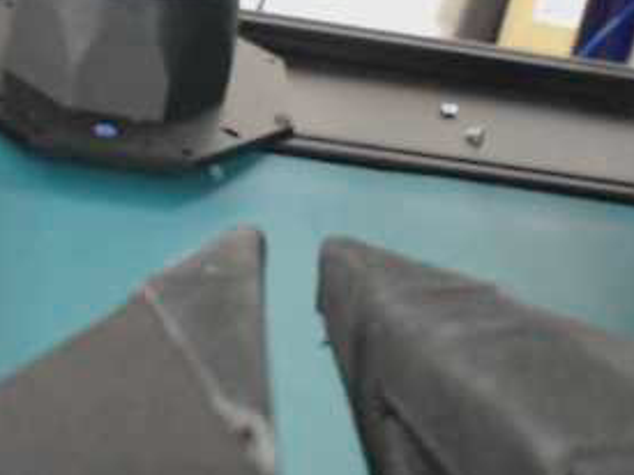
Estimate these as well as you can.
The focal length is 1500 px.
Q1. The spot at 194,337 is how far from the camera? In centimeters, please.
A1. Roughly 10.7cm

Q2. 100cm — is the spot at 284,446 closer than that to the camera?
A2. Yes

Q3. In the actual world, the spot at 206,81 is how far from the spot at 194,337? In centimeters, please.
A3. Roughly 73.7cm

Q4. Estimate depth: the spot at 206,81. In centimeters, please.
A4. Roughly 83.6cm

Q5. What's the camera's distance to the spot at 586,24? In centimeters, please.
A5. Roughly 286.6cm

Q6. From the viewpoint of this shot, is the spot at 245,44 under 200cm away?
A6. Yes

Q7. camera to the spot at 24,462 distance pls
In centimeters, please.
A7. Roughly 8.3cm

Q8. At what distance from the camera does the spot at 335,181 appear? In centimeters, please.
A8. Roughly 86.5cm

